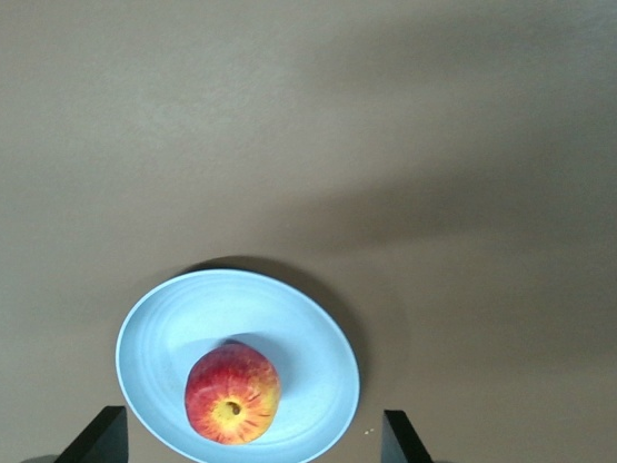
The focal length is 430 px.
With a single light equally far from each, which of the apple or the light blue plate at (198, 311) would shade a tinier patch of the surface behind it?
The apple.
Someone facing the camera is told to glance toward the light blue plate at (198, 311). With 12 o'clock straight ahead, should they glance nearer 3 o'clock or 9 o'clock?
3 o'clock.
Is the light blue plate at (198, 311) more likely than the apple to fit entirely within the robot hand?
No.
